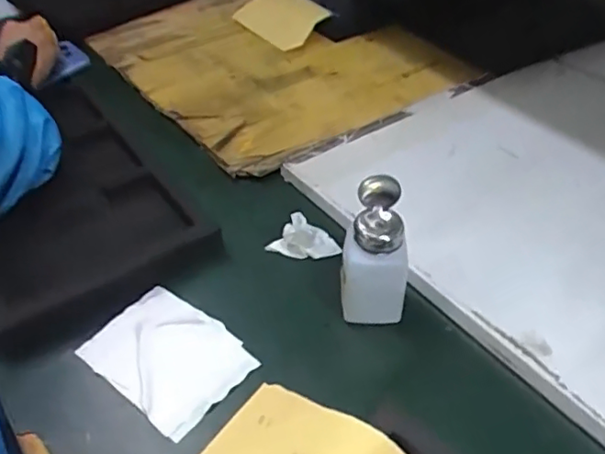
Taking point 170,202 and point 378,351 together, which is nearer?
point 378,351

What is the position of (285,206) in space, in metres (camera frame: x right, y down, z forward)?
(-0.019, -0.024, 0.679)

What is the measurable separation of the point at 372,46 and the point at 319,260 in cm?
41.8

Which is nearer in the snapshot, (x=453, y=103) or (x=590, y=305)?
(x=590, y=305)

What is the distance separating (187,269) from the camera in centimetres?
55.8

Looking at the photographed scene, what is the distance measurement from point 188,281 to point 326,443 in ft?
0.70

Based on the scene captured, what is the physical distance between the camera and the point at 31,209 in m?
0.57

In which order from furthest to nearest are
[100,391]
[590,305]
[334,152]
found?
[334,152], [590,305], [100,391]

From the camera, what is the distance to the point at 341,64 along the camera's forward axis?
855 millimetres

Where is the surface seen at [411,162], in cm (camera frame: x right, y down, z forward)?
(12.2, -7.2, 65.8)

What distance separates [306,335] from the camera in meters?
0.53

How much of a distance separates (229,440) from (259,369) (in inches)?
2.78

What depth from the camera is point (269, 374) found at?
49.6 centimetres

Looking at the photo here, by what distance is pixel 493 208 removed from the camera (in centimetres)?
62.3

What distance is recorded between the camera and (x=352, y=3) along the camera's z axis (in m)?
0.89

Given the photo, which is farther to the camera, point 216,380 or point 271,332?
point 271,332

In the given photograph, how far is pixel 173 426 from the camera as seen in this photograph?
454 millimetres

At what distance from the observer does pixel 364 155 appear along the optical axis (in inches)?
26.29

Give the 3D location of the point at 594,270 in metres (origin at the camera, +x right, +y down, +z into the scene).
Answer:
(0.276, 0.041, 0.562)

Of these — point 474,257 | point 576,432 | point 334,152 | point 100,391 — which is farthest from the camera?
point 334,152

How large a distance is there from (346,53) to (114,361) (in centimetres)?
57.6

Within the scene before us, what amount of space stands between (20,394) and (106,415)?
2.93 inches

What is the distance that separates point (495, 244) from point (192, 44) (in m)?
0.52
